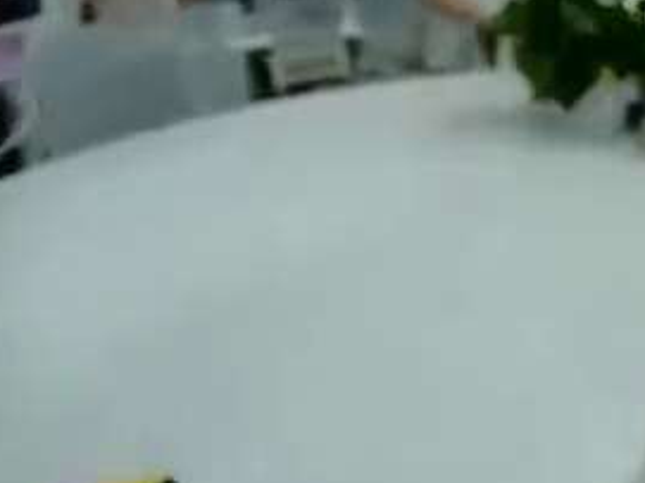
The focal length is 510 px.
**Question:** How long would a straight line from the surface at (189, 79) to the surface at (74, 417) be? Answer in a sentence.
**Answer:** As the crow flies, the surface at (189, 79) to the surface at (74, 417) is 927 millimetres.

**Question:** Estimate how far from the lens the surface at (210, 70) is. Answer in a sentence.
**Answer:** Seen from the camera, the surface at (210, 70) lies at a depth of 1117 millimetres.

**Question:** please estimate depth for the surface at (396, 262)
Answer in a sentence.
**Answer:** The surface at (396, 262) lies at roughly 461 millimetres from the camera.

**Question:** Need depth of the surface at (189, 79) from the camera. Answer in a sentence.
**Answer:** The camera is separated from the surface at (189, 79) by 1100 millimetres.

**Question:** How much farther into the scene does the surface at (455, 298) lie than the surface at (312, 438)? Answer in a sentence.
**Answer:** Depth-wise, the surface at (455, 298) exceeds the surface at (312, 438) by 112 millimetres.

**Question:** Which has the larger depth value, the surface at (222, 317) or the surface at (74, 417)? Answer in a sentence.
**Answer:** Checking the surface at (222, 317) against the surface at (74, 417), the farther from the camera turns out to be the surface at (222, 317).

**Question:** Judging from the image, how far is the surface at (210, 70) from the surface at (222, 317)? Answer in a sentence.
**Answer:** The real-world distance between the surface at (210, 70) and the surface at (222, 317) is approximately 860 millimetres.

